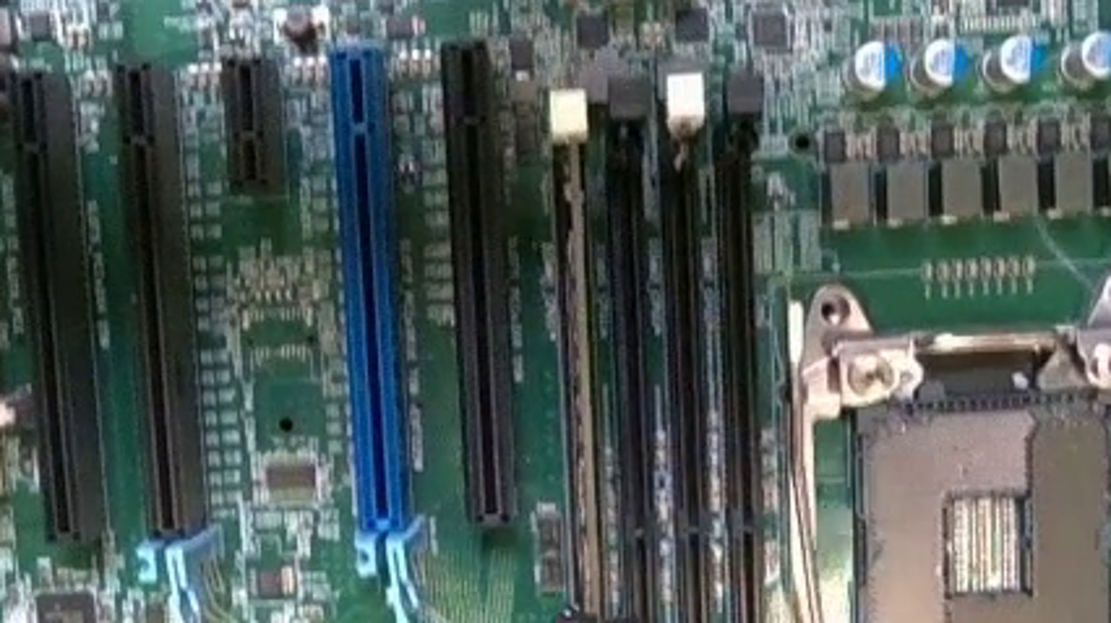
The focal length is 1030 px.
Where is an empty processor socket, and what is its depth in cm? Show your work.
Position in the image: (987, 525)
Edges: (858, 550), (1106, 544)
Span in pixels = √((1106 − 858)² + (550 − 544)²) = 248 px
Actual span ≈ 4.9 cm
Distance = focal length × actual span ÷ span in pixels = 1030 × 4.9 ÷ 248 = 20.4 cm
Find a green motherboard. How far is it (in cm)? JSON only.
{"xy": [293, 368], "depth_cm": 20.1}
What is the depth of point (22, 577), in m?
0.205
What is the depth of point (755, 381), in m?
0.196
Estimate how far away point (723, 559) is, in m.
0.199
